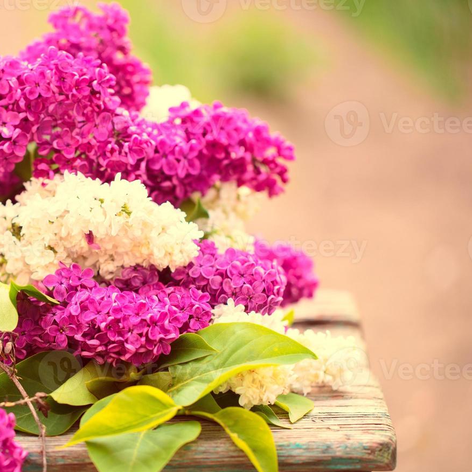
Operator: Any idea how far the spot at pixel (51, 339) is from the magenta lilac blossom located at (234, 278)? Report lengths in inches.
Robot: 4.3 inches
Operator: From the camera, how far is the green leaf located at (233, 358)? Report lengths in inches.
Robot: 22.2 inches
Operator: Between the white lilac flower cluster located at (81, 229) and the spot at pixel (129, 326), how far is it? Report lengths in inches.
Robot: 2.4 inches
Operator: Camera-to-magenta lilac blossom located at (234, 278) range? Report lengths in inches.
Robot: 23.9 inches
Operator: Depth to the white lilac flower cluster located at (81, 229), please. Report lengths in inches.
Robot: 22.9 inches
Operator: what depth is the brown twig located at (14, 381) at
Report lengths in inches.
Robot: 22.2 inches
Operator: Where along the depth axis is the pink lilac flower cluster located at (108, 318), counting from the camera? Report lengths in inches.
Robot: 21.7 inches
